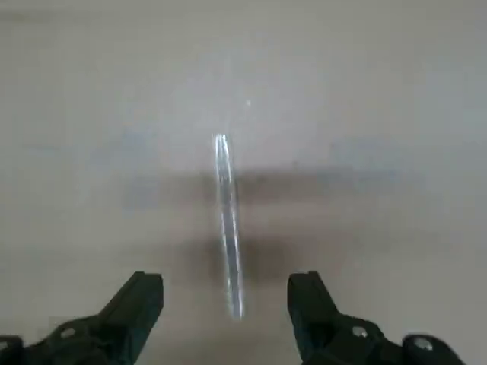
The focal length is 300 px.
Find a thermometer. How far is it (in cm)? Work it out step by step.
Position in the image: (228, 225)
Opposite edges: (220, 134), (239, 318)
Apparent size = √((239 − 220)² + (318 − 134)²) = 185 px
Real size ≈ 18.2 cm
Distance = focal length × real size / apparent size = 300 × 18.2 / 185 = 29.5 cm
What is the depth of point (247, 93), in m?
0.271
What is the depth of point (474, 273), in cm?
29.2
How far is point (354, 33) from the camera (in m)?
0.266
